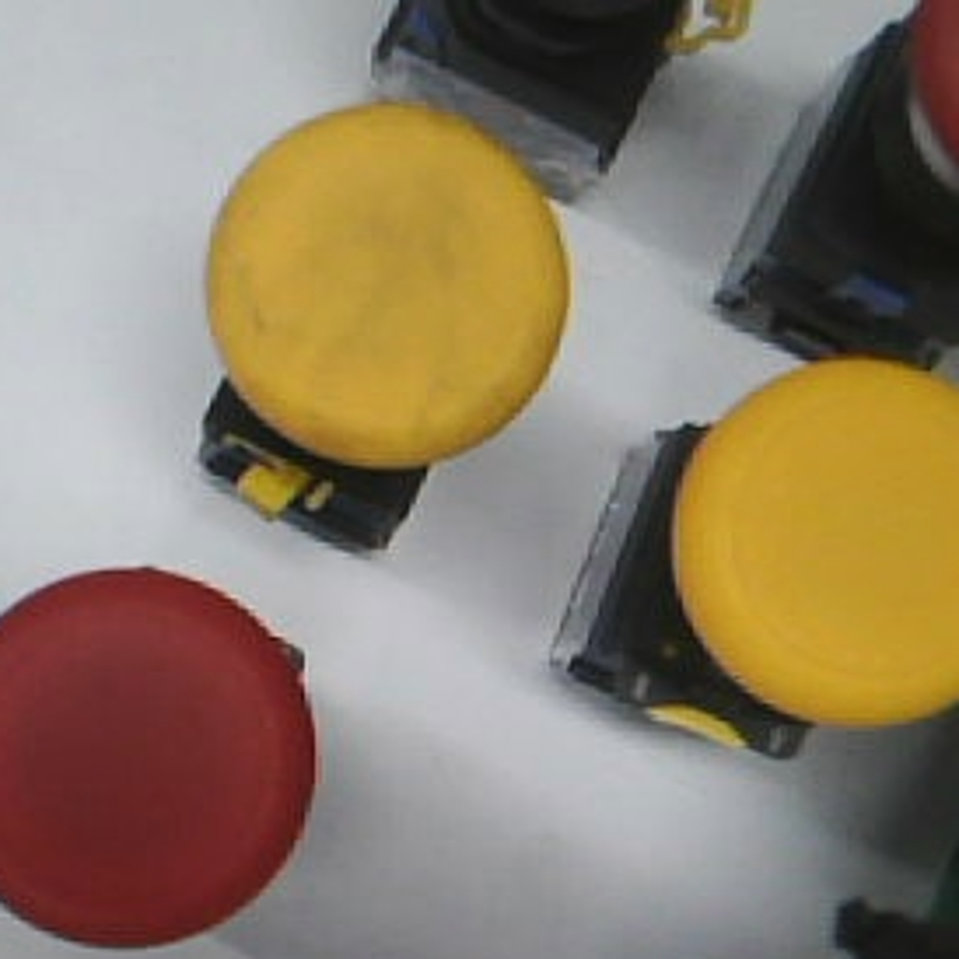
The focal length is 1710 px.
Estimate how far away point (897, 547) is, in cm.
17.7
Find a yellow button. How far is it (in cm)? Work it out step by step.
Location: (390, 281)
Opposite edges: (388, 106), (388, 467)
Size in pixels = 467 - 106 = 361 px
True size ≈ 3.7 cm
Distance = focal length * true size / size in pixels = 1710 * 3.7 / 361 = 17.5 cm
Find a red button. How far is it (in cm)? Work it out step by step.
Location: (124, 743)
Opposite edges: (124, 572), (124, 946)
Size in pixels = 946 - 572 = 374 px
True size ≈ 3.8 cm
Distance = focal length * true size / size in pixels = 1710 * 3.8 / 374 = 17.4 cm
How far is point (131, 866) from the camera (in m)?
0.171
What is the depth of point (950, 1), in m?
0.183
